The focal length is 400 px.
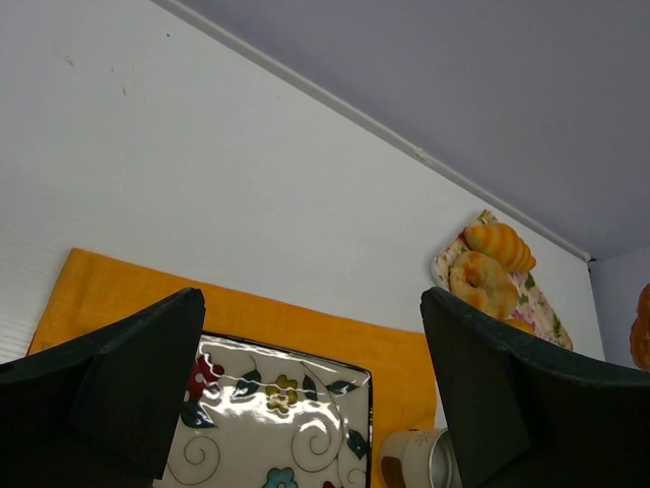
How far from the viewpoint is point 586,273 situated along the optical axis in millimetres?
842

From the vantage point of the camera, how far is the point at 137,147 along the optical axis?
1.269 ft

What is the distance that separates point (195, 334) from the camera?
0.463 feet

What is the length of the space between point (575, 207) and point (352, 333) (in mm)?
565

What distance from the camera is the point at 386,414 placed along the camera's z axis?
0.44 metres

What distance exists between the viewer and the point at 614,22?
1.470ft

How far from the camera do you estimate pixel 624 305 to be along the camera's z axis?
83.3cm

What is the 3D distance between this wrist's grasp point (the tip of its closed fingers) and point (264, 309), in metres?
0.26

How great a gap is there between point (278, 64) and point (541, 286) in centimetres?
59.0

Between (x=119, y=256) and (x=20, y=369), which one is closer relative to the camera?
(x=20, y=369)

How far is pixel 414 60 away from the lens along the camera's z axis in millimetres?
525

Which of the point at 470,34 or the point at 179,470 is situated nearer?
the point at 179,470

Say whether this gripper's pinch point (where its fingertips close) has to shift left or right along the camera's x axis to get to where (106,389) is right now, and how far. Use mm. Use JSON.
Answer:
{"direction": "left", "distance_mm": 42}

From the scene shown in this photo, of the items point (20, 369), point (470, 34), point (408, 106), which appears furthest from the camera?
point (408, 106)

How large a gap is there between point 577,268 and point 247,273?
0.74 meters

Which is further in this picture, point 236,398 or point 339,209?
point 339,209

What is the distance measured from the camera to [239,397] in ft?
1.16

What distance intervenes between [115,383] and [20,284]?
0.28 metres

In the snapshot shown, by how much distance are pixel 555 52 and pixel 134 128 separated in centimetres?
50.0

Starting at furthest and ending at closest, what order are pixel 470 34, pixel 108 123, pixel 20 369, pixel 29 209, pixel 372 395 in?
pixel 470 34 > pixel 372 395 > pixel 108 123 > pixel 29 209 > pixel 20 369

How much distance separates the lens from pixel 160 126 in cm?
40.8

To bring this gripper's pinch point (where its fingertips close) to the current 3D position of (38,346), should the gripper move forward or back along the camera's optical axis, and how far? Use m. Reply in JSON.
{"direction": "forward", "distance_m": 0.143}

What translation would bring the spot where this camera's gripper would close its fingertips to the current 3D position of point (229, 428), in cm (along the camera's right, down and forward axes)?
(-8.0, 13.8, 19.1)

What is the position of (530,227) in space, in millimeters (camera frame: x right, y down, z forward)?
(400, -44, 780)

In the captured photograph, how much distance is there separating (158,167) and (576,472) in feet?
1.34

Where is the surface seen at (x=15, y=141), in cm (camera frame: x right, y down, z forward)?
(-26.2, -9.1, 33.0)

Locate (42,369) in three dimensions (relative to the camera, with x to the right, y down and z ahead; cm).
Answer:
(-5.4, 2.2, 7.4)
